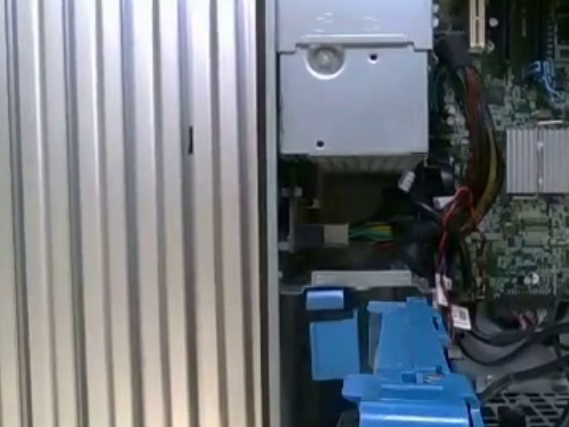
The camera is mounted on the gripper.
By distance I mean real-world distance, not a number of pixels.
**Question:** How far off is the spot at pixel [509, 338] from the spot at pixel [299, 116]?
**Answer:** approx. 22.0 centimetres

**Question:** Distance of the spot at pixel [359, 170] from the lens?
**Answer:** approx. 34.7 centimetres

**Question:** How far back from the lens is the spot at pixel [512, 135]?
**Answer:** approx. 38.8 centimetres

